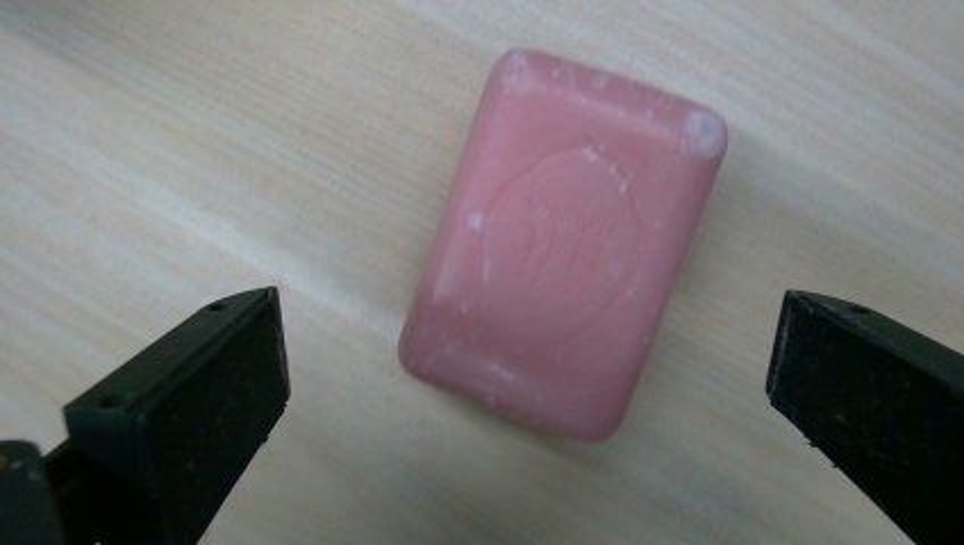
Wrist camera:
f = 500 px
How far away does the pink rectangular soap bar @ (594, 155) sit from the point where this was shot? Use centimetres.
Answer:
10 cm.
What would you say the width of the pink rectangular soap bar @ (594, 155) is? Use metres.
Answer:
0.05 m.
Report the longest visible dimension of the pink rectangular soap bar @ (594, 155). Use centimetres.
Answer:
7 cm.
